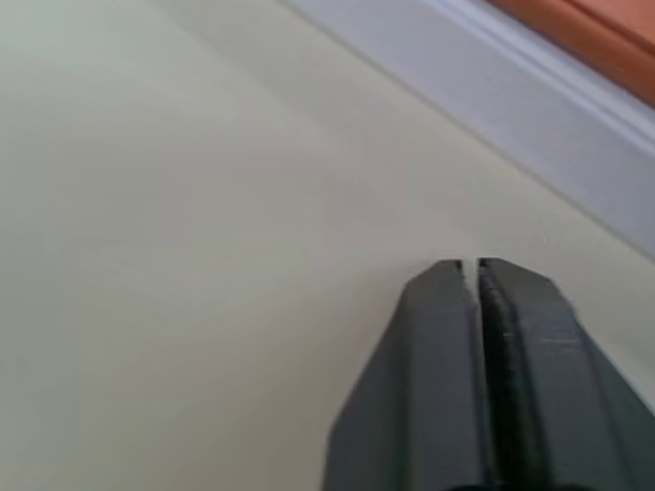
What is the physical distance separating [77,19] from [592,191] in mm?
98

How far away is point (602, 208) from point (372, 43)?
0.176 ft

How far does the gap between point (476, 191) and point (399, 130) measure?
0.02m

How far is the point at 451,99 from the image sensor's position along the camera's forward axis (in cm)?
12.2

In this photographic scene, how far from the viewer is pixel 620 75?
0.343 ft

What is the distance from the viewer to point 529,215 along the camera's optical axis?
0.12 metres

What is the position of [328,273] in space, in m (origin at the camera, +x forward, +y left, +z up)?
(0.101, 0.000, -0.004)

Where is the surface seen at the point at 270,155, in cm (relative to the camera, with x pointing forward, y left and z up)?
(11.4, 0.9, 1.5)

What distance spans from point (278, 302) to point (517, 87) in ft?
0.18

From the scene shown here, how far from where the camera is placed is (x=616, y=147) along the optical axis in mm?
105

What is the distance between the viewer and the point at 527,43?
110 millimetres

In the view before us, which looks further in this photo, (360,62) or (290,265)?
(360,62)

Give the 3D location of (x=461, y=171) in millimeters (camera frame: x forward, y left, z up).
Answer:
(118, -24, 13)

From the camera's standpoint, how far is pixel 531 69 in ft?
0.36

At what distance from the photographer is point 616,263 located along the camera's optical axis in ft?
0.39

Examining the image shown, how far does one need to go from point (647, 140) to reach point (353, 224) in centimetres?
4.9

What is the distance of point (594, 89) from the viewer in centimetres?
10.5

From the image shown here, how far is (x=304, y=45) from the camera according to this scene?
0.429 ft

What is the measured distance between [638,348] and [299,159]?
0.232ft
